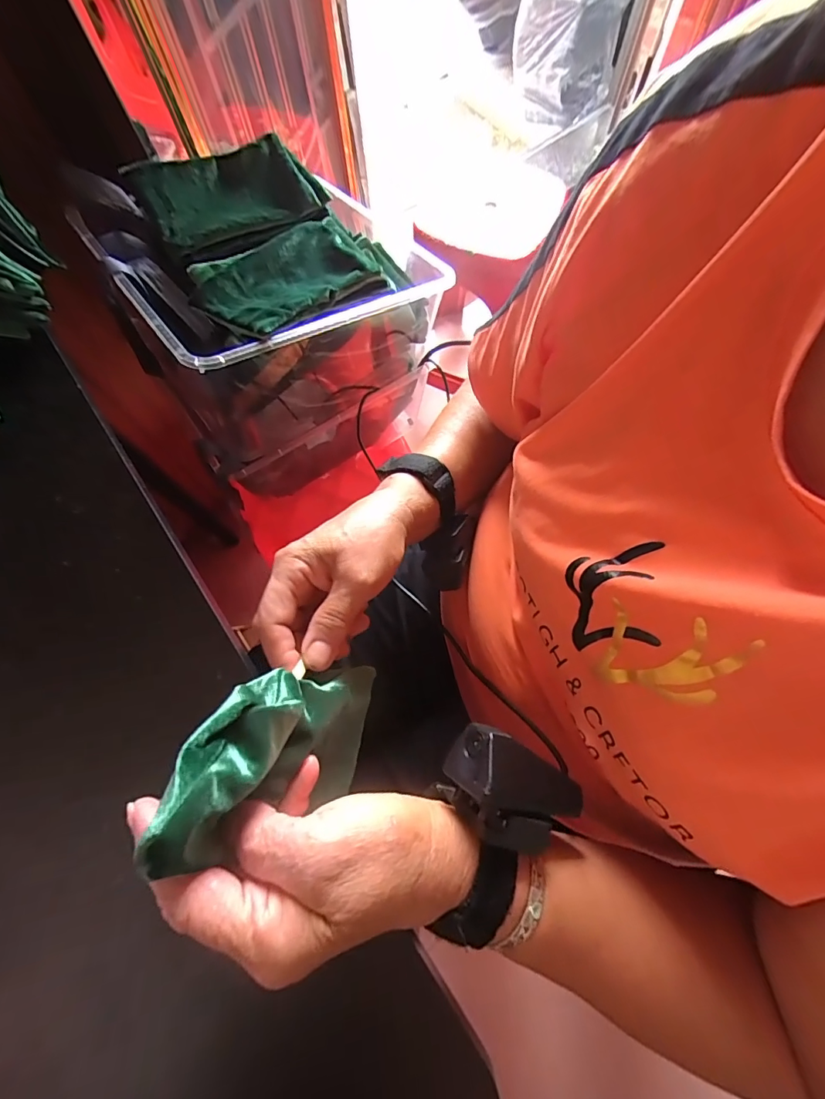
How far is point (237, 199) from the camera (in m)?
0.449
